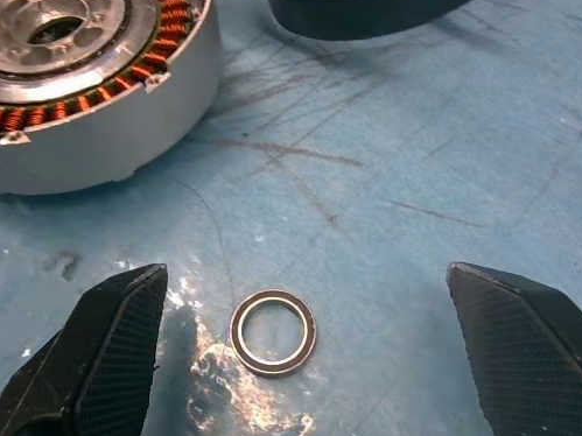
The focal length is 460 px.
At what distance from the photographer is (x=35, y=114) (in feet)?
0.368

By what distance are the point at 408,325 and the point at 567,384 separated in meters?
0.048

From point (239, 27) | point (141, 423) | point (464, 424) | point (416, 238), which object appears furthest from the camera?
point (239, 27)

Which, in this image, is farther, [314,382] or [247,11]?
[247,11]

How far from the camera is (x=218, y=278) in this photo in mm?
119

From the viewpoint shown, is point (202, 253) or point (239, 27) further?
point (239, 27)

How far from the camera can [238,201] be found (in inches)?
5.12

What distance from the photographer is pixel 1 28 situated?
12.7cm

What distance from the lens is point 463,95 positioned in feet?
0.490

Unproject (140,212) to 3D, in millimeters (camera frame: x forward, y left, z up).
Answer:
(128, 43, 1)

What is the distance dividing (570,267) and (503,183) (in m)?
0.028

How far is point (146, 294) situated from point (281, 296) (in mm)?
39

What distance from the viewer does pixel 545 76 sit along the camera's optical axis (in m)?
0.153

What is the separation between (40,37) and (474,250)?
0.451 feet

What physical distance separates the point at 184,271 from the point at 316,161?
0.165 feet

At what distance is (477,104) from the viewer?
14.7 cm

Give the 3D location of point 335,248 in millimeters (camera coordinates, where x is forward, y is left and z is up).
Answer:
(123, -12, -8)

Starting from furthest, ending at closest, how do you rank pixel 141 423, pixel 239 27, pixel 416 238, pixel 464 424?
pixel 239 27
pixel 416 238
pixel 464 424
pixel 141 423

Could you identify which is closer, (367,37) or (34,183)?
(34,183)

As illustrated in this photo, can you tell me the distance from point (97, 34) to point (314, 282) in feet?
0.299

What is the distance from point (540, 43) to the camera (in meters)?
0.159

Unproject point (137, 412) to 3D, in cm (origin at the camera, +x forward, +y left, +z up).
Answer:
(7.9, 2.7, -3.5)

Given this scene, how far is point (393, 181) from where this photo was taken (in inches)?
5.26
